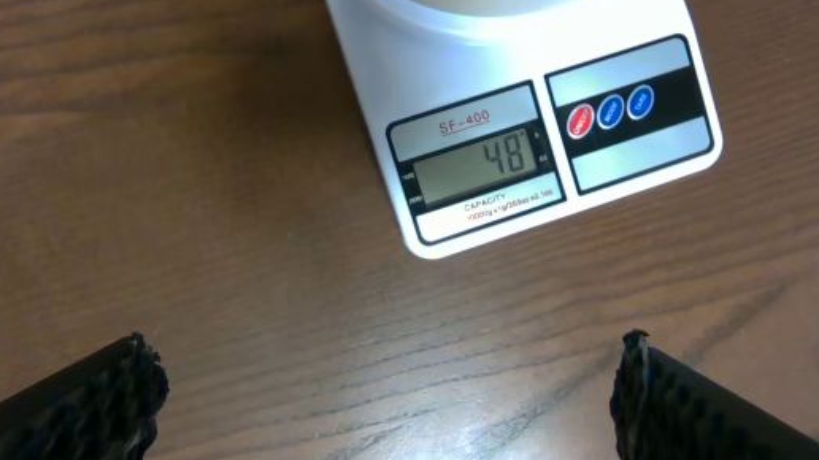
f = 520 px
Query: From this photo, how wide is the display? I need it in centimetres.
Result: 2.0
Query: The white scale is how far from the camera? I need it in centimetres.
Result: 22.4
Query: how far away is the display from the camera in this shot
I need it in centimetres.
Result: 22.3
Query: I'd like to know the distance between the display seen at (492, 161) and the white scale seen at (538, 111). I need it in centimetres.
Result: 2.9
